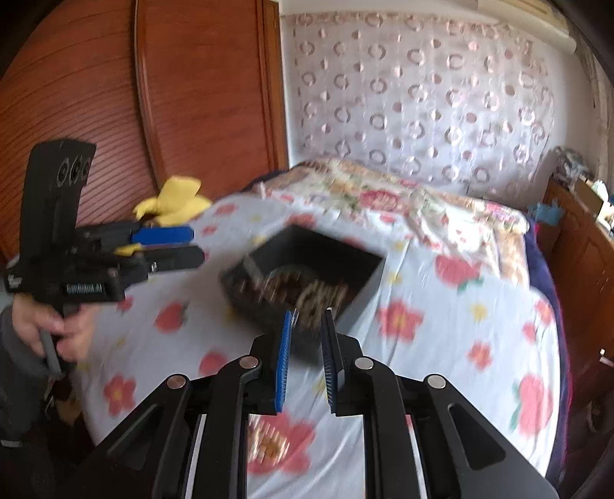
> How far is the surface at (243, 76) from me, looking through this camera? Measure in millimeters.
The camera is 882 mm from the surface at (243, 76).
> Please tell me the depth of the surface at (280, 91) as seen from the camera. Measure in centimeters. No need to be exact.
It's about 179 cm away.
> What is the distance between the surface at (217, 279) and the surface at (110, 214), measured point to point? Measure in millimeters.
Straight line: 697 mm.
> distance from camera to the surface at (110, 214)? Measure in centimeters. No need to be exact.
Roughly 63 cm from the viewpoint.
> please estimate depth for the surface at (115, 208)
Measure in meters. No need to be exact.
Looks like 0.64 m.
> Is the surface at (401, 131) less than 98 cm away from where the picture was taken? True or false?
false
